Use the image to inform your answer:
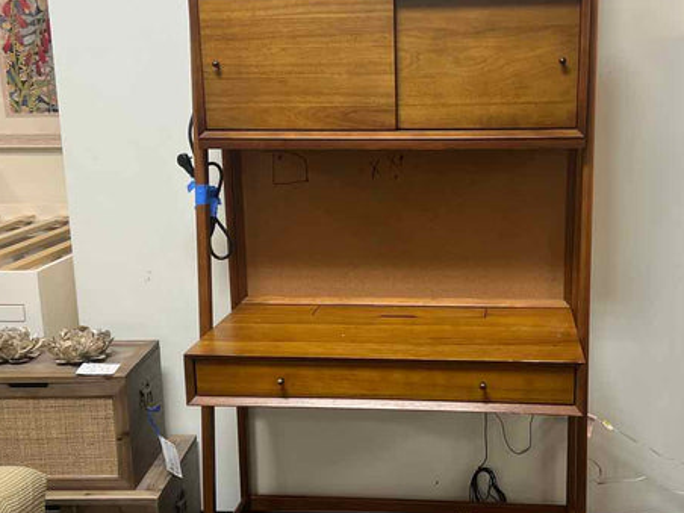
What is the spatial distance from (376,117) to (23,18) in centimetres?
197

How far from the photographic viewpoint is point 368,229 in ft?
7.09

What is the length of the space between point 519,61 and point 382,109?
0.31 m

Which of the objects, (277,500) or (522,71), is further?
(277,500)

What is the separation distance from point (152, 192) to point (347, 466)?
0.92 meters

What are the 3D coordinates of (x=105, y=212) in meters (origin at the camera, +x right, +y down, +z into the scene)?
(-0.63, -0.12, 2.29)

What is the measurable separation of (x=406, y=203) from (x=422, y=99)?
0.40m

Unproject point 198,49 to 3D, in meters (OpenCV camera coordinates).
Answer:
(-0.31, -0.45, 1.86)

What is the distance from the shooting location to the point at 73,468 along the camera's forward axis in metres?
2.06

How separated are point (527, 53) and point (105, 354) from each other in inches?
49.3

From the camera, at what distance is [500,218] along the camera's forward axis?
2.10m

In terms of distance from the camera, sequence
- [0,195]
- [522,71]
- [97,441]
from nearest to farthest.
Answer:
1. [522,71]
2. [97,441]
3. [0,195]

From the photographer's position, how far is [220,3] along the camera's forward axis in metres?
1.83

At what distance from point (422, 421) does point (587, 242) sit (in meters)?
0.73

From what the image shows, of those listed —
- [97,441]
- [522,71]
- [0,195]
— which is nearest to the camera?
[522,71]

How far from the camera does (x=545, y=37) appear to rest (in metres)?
1.72

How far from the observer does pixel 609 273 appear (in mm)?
2107

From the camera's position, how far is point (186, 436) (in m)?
2.35

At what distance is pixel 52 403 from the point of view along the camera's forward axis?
204 centimetres

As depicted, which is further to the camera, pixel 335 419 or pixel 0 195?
pixel 0 195

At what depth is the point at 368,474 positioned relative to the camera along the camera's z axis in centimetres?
233

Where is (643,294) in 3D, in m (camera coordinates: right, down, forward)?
(0.79, 0.10, 2.11)

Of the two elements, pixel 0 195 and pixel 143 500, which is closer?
pixel 143 500
